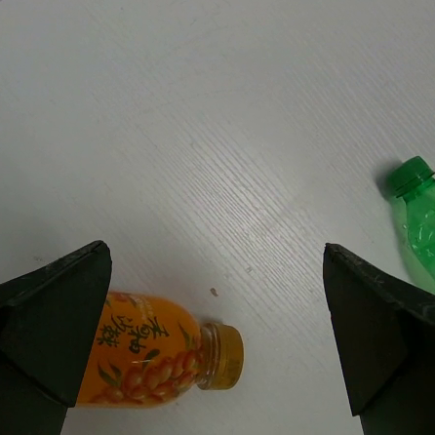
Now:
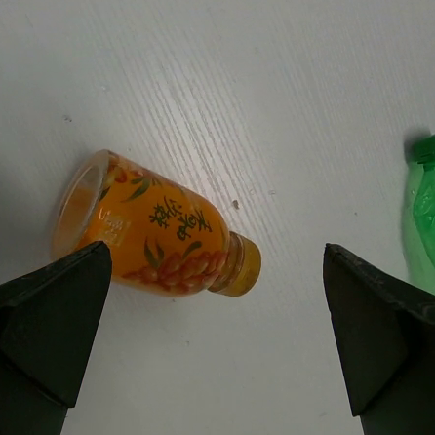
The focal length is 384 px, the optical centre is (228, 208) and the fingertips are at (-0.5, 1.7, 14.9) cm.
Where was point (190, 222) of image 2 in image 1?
[143, 333]
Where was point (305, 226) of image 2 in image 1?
[295, 293]
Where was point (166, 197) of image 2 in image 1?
[114, 314]
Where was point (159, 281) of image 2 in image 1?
[126, 398]
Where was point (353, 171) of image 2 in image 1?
[328, 224]
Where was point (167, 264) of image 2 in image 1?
[127, 380]
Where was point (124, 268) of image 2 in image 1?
[86, 394]
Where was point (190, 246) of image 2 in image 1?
[147, 356]
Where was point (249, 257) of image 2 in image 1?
[226, 347]
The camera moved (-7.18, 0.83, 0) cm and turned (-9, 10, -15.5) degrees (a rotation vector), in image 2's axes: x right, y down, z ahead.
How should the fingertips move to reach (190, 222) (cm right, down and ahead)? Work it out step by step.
Same point in image 1: (143, 333)
Lens distortion: small
Without the rotation = (143, 333) rotated by (9, -10, 15.5) degrees = (50, 238)
Parallax in x = 50 − 190 = -140 px
Pixels from centre = 50 − 228 = -178 px
Depth = (focal length × move right − pixels from centre × move ahead) ÷ parallax = (384 × (-7.18) − (-178) × 0) ÷ (-140) = (-2757.12 − 0) ÷ (-140) = -2757.12 ÷ (-140) = 19.7 cm
Right of the camera = (x − centre x) × depth ÷ focal length = (190 − 228) × 19.7 ÷ 384 = -1.9 cm
Down from the camera = (y − centre y) × depth ÷ focal length = (222 − 208) × 19.7 ÷ 384 = 0.7 cm
From the fingertips = (right, down, depth) − fingertips = (-1.9, 0.7, 19.7) − (-0.5, 1.7, 14.9) = (-1.4, -1.0, 4.8) cm
Between the fingers? no
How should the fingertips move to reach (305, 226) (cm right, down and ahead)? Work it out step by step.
Same point in image 1: (295, 293)
Lens distortion: small
Without the rotation = (295, 293) rotated by (9, -10, 15.5) degrees = (211, 237)
Parallax in x = 211 − 305 = -94 px
Pixels from centre = 211 − 228 = -17 px
Depth = (focal length × move right − pixels from centre × move ahead) ÷ parallax = (384 × (-7.18) − (-17) × 0) ÷ (-94) = (-2757.12 − 0) ÷ (-94) = -2757.12 ÷ (-94) = 29.3 cm
Right of the camera = (x − centre x) × depth ÷ focal length = (305 − 228) × 29.3 ÷ 384 = 5.9 cm
Down from the camera = (y − centre y) × depth ÷ focal length = (226 − 208) × 29.3 ÷ 384 = 1.4 cm
From the fingertips = (right, down, depth) − fingertips = (5.9, 1.4, 29.3) − (-0.5, 1.7, 14.9) = (6.4, -0.3, 14.4) cm
Between the fingers? no
